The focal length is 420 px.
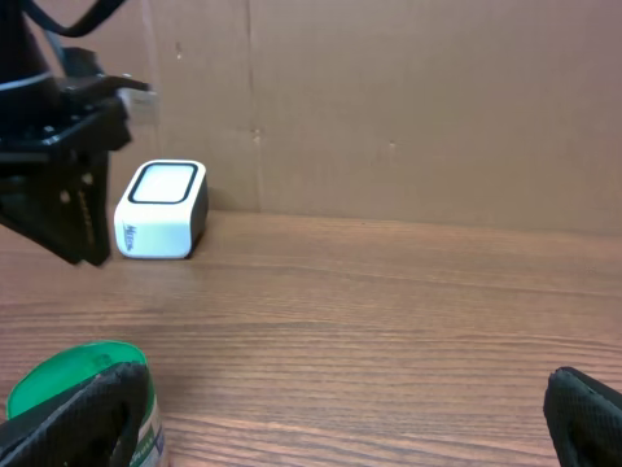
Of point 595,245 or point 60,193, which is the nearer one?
point 60,193

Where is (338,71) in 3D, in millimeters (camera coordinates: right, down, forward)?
(38, -212, 549)

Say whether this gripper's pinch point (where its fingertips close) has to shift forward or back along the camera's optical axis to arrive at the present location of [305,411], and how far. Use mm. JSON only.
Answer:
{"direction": "forward", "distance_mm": 221}

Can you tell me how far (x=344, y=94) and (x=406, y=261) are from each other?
23.8 cm

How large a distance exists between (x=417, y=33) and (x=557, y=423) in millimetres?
523

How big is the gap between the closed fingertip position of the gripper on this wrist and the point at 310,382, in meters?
0.26

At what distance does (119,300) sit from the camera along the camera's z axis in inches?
17.71

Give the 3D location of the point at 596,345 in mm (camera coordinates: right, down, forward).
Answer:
(267, 105, 370)

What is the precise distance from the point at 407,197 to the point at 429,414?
1.176 ft

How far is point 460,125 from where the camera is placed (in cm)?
55.1

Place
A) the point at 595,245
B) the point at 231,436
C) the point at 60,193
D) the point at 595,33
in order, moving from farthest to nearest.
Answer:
the point at 595,245, the point at 595,33, the point at 231,436, the point at 60,193

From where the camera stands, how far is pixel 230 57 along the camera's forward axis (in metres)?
0.57

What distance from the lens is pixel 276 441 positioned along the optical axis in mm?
293

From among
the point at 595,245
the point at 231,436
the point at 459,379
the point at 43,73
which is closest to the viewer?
the point at 43,73

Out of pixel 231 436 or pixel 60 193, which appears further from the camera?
pixel 231 436

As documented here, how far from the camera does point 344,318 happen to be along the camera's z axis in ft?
1.36

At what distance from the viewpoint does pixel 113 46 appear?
0.59 meters

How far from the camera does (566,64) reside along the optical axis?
0.50 m

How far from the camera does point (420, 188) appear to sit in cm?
60.0

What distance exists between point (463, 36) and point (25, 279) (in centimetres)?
58.2

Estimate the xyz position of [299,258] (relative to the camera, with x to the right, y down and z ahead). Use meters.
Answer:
(-0.012, 0.031, 0.526)

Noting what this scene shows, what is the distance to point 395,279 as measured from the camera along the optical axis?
1.571ft

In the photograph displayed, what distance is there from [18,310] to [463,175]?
54.6 centimetres

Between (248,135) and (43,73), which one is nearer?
(43,73)

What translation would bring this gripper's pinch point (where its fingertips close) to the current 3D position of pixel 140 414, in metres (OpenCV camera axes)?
(-0.046, 0.006, 0.003)

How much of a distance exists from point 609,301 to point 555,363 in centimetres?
14.6

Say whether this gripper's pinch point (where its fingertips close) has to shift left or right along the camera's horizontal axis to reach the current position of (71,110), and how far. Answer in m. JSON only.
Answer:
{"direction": "left", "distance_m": 0.141}
